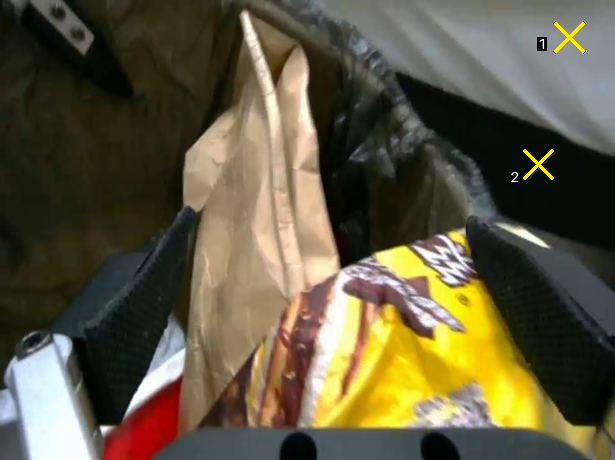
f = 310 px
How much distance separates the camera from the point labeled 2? Somewhere near 21.9 inches.
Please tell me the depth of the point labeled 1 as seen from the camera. The depth is 17.4 inches.
